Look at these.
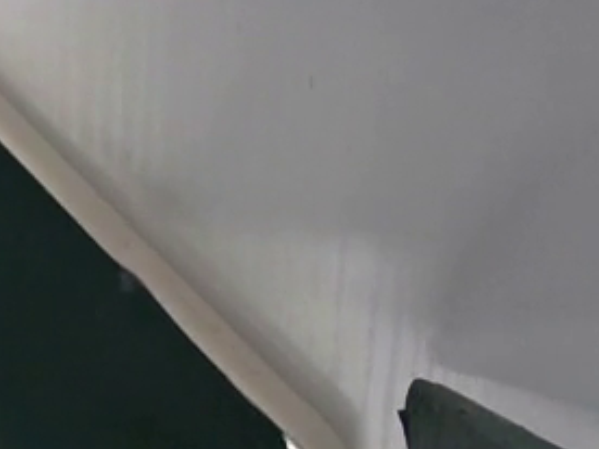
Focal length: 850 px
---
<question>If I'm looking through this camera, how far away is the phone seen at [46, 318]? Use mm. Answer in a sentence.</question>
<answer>In camera coordinates, the phone seen at [46, 318] has a depth of 180 millimetres.</answer>
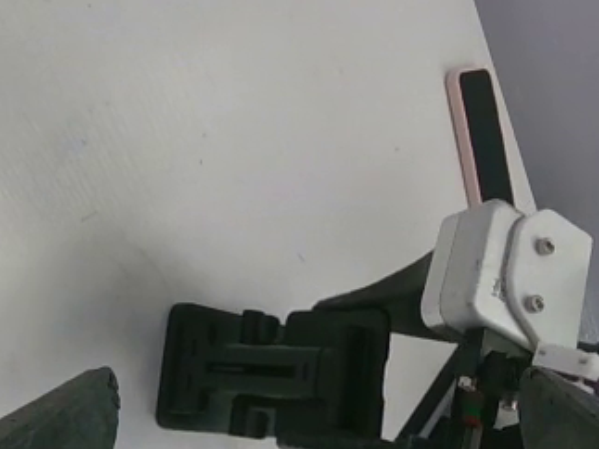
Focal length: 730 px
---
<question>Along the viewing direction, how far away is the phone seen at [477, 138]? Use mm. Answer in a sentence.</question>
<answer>Relative to the camera, the phone seen at [477, 138] sits at a depth of 682 millimetres.</answer>
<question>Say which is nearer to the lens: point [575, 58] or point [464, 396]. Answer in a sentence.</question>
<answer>Comparing point [575, 58] and point [464, 396], the smaller distance from the camera belongs to point [464, 396].</answer>
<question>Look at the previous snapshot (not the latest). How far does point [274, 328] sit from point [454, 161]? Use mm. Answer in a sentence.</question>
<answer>In the real scene, point [454, 161] and point [274, 328] are separated by 49 millimetres, point to point.</answer>
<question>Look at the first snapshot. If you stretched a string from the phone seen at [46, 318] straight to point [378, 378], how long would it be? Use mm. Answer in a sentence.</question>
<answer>The phone seen at [46, 318] and point [378, 378] are 72 millimetres apart.</answer>
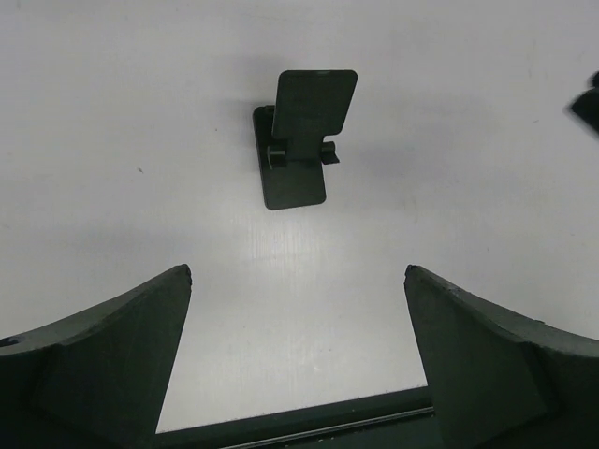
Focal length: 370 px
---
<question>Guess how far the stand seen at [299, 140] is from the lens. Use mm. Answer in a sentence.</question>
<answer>From the lens, the stand seen at [299, 140] is about 347 millimetres away.</answer>
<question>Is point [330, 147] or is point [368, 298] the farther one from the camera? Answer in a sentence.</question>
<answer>Comparing point [330, 147] with point [368, 298], the object at greater depth is point [368, 298].</answer>
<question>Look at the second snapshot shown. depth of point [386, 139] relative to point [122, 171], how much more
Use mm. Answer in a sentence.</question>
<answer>Compared with point [122, 171], point [386, 139] is farther from the lens by 196 millimetres.</answer>
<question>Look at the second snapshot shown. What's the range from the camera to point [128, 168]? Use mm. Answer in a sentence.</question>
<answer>From where the picture was taken, point [128, 168] is about 392 millimetres away.</answer>
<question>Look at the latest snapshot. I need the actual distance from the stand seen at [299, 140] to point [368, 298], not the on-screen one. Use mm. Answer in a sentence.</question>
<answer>Measured in 3D, the distance from the stand seen at [299, 140] to point [368, 298] is 209 millimetres.</answer>
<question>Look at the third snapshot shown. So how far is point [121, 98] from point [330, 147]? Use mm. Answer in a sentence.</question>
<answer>The segment joining point [121, 98] and point [330, 147] has a length of 217 millimetres.</answer>
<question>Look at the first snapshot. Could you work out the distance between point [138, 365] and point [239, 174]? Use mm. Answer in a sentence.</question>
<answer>A string stretched from point [138, 365] to point [239, 174] would measure 46 millimetres.</answer>
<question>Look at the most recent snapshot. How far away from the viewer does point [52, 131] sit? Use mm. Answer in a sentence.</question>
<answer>The depth of point [52, 131] is 350 millimetres.</answer>
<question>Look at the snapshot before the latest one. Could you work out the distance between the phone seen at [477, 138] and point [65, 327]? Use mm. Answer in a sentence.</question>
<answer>As the crow flies, the phone seen at [477, 138] to point [65, 327] is 451 millimetres.</answer>
